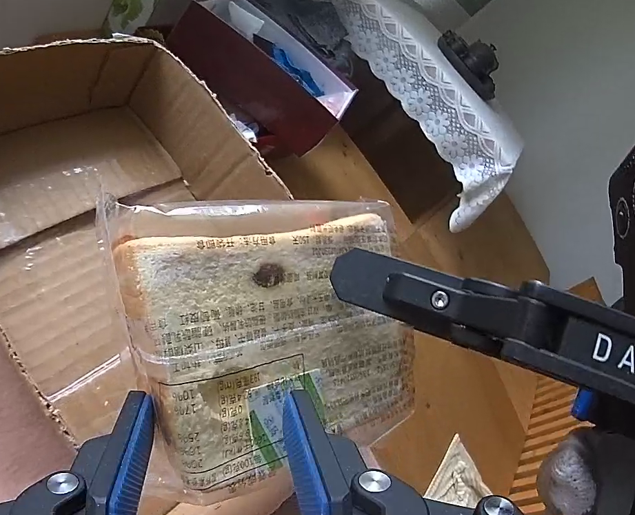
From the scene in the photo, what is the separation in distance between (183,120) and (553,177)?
7.515 feet

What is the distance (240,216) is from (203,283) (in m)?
0.026

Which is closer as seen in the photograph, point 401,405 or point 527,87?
point 401,405

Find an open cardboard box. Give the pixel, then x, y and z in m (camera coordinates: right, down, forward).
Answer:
(6,125), at (-0.182, -0.087, 0.198)

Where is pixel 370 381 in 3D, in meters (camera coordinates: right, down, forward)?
(0.021, 0.046, 0.155)

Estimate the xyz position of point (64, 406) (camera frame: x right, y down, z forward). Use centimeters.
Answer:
(-11.5, 6.9, 16.2)

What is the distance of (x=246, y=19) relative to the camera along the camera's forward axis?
0.674 metres

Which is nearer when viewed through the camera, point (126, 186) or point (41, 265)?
point (41, 265)

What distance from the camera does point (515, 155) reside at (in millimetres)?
1019

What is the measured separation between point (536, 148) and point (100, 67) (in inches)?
90.21

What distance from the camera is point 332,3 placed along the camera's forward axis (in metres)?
0.920

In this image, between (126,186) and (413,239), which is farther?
(413,239)

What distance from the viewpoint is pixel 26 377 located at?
0.113 m

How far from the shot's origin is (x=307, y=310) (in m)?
0.139

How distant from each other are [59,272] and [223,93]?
0.560 m

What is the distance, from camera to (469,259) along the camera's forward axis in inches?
50.90

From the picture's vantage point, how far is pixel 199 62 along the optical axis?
0.639 metres

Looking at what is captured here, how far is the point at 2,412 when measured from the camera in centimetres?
14.5
